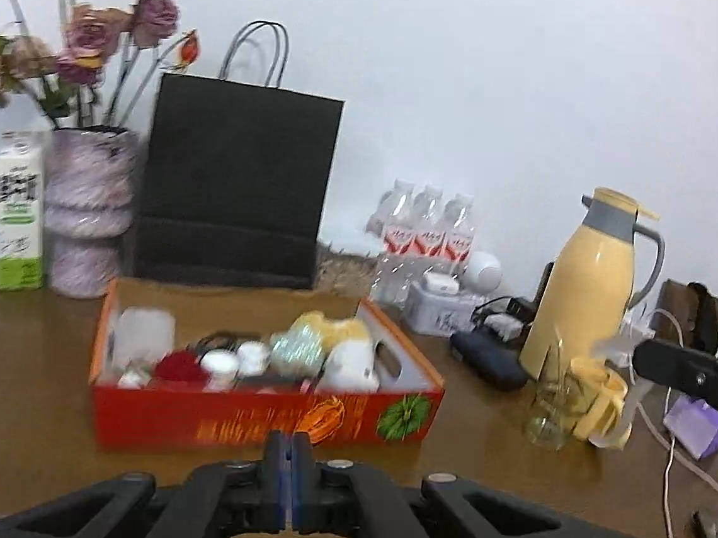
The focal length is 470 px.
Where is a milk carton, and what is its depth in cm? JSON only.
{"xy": [21, 153], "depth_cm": 54.9}
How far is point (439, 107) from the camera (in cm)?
71.5
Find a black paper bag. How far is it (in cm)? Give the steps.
Pixel: (231, 196)
Endpoints: (144, 172), (323, 202)
Size in pixels = √((323 - 144)² + (202 - 172)²) = 181 px
Real size ≈ 24.8 cm
Depth = focal length × real size / size in pixels = 470 × 24.8 / 181 = 64.4 cm
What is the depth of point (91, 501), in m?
0.080
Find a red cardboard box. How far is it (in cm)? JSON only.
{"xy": [165, 412], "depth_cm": 37.3}
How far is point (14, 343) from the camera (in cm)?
49.5
